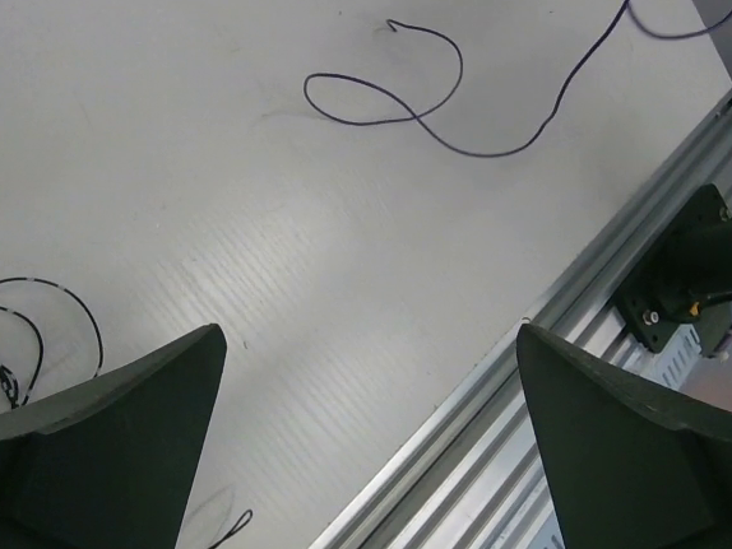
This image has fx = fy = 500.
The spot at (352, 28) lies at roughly 35 cm from the camera.
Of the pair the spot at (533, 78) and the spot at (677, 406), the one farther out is the spot at (533, 78).
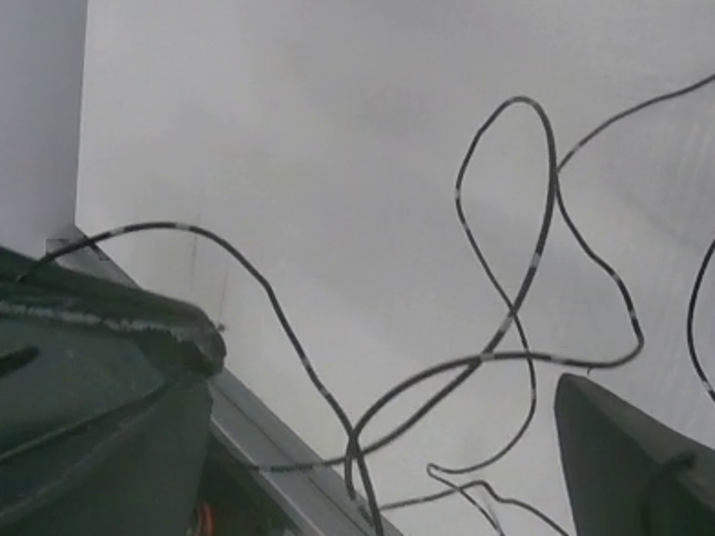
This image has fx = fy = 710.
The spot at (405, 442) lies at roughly 32 cm from the camera.
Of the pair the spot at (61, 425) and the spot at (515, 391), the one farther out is the spot at (515, 391).
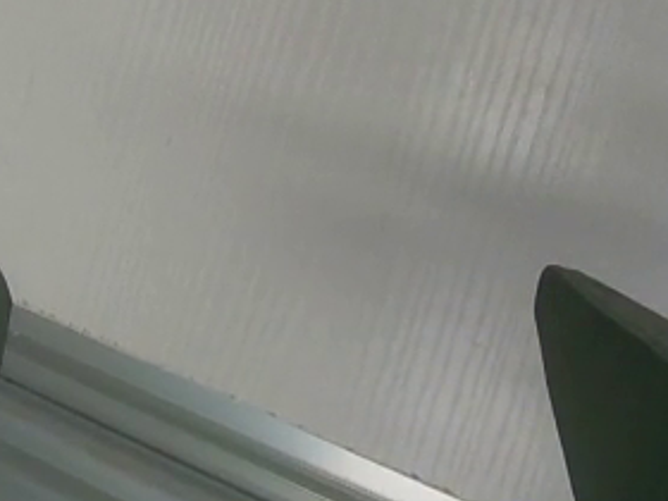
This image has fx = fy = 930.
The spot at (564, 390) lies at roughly 14 cm from the camera.
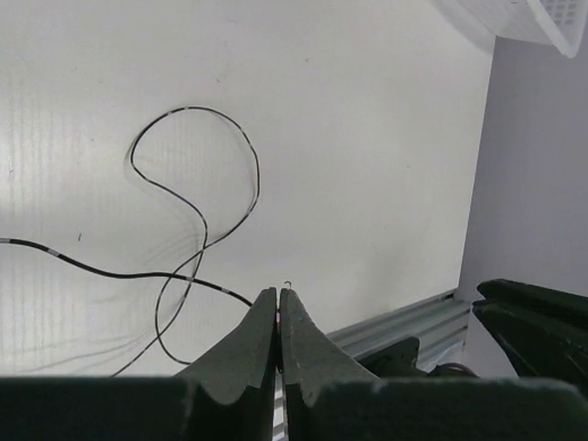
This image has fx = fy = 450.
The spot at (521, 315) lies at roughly 20 cm from the camera.
